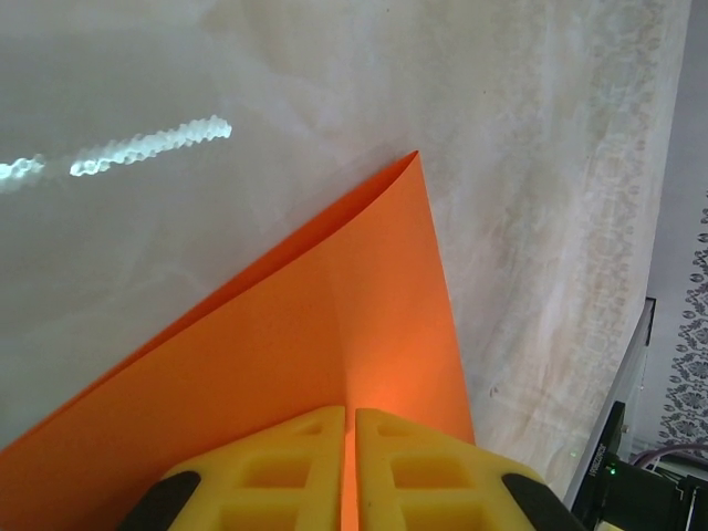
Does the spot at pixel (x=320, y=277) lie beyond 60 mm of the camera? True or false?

true

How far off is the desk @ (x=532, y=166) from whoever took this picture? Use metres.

0.167 m

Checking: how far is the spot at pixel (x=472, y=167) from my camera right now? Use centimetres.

13.0 cm

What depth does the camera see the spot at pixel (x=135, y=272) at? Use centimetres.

6.0 cm

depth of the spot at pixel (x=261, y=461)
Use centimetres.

7.1 cm

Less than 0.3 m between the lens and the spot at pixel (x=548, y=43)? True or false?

true

